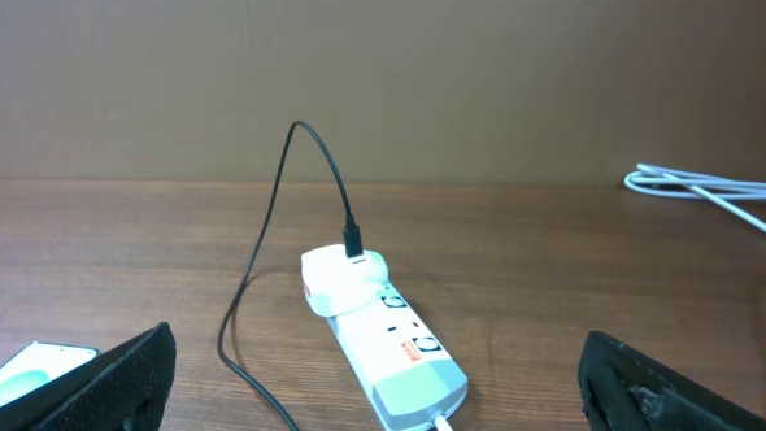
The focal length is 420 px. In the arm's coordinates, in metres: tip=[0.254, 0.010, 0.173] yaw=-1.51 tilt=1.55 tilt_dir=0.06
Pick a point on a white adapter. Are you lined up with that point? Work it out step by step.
White adapter: pixel (343, 282)
Where the gripper would land if it went straight down: below the picture
Error right in the picture ≈ -0.031 m
Error up in the picture ≈ 0.202 m
Picture right, in the arm's axes = (cos(yaw), sin(yaw)) = (cos(-1.51), sin(-1.51)) = (0.061, -0.998)
Picture up, in the arm's axes = (-sin(yaw), cos(yaw)) = (0.998, 0.061)
Move = error right * picture right + error up * picture up = -0.031 * (0.061, -0.998) + 0.202 * (0.998, 0.061) = (0.200, 0.043) m
Goal = tip + move = (0.254, 0.010) + (0.200, 0.043) = (0.454, 0.053) m
Length of the move = sqrt(0.200^2 + 0.043^2) = 0.205 m
Lined up (within 0.02 m)? 0.205 >= 0.02, so no
